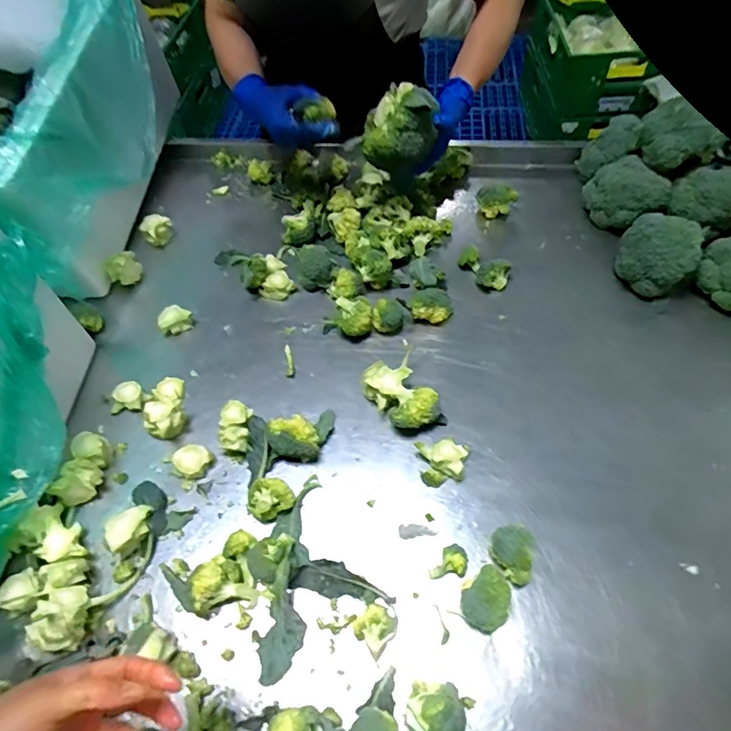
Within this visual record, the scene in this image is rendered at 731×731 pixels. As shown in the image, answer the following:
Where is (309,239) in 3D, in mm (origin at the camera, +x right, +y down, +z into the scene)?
(-98, -218, 861)

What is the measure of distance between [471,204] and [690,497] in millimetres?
594

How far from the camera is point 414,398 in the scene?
0.644m

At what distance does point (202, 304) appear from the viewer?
82.5cm

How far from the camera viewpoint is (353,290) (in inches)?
30.13

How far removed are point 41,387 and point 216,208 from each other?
47.2 centimetres

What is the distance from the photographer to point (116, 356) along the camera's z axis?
0.765 metres

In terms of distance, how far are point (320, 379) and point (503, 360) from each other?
270 mm

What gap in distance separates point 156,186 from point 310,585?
78.2cm

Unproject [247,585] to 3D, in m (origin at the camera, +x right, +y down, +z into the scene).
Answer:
(-0.134, 0.250, 0.565)

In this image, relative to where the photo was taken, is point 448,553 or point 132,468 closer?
point 448,553

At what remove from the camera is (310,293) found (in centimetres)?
81.5

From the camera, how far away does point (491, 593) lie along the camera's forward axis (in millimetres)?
506

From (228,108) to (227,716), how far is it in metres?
1.974

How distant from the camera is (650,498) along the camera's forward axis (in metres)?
0.606

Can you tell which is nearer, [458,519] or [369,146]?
[458,519]

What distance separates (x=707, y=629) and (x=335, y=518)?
0.415m

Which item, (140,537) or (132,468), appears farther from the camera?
(132,468)

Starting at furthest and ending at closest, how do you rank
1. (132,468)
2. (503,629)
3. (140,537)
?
(132,468) > (140,537) > (503,629)

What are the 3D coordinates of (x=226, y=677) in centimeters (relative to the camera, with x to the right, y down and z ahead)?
(-14.7, 33.1, 52.8)

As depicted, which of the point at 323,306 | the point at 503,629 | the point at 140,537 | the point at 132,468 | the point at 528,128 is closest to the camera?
the point at 503,629

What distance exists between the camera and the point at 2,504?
546 mm

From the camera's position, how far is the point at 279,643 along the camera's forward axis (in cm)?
53.4
